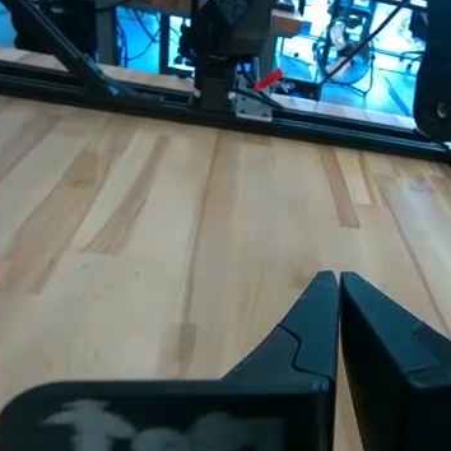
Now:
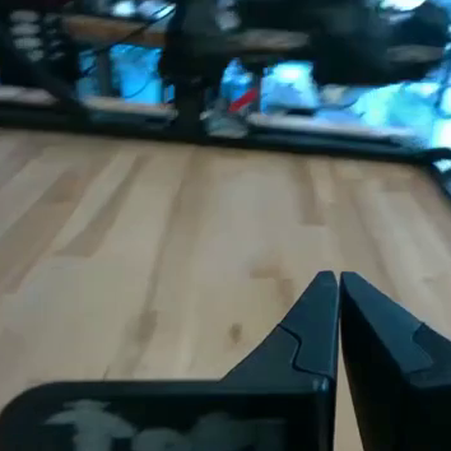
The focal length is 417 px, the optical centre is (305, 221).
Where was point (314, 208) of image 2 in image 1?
[347, 207]
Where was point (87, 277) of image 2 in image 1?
[116, 279]
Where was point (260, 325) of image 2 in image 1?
hidden
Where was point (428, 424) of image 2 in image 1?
on the gripper
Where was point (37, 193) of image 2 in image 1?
[54, 175]
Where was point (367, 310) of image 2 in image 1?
on the gripper
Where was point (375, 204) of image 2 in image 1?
[408, 206]
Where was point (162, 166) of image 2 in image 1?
[185, 150]
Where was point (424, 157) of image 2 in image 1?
out of view
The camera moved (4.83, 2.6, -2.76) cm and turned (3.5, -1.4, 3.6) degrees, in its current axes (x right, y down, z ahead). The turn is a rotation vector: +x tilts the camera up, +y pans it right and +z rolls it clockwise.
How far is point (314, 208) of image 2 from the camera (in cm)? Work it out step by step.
Same point in image 1: (347, 207)
Lens distortion: small
With the camera's turn undone = (347, 207) rotated by (-3.5, 1.4, -3.6) degrees = (357, 230)
Shift in x = 357 - 314 = 43 px
Pixels from centre = 357 - 305 = 52 px
Depth = (focal length × move right - pixels from centre × move ahead) / shift = (417 × 4.83 - 52 × (-2.76)) / 43 = (2014.11 - (-143.52)) / 43 = 2157.63 / 43 = 50.2 cm
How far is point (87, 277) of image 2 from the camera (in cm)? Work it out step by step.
Same point in image 1: (116, 279)
Lens distortion: small
With the camera's turn undone = (116, 279) rotated by (-3.5, 1.4, -3.6) degrees = (131, 316)
Shift in x = 131 - 87 = 44 px
Pixels from centre = 131 - 305 = -174 px
Depth = (focal length × move right - pixels from centre × move ahead) / shift = (417 × 4.83 - (-174) × (-2.76)) / 44 = (2014.11 - 480.24) / 44 = 1533.87 / 44 = 34.9 cm
